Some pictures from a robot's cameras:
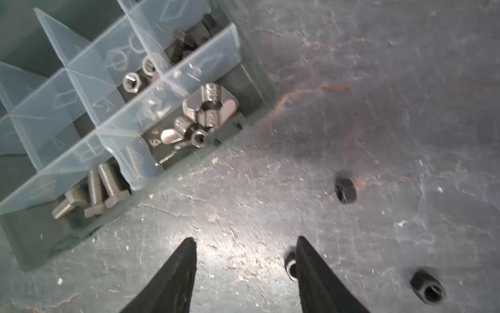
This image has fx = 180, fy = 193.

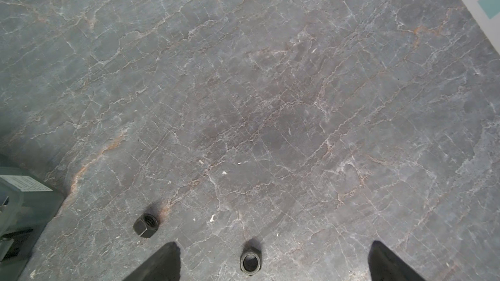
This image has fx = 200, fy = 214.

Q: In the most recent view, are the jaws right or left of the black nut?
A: right
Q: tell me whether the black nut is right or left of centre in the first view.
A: right
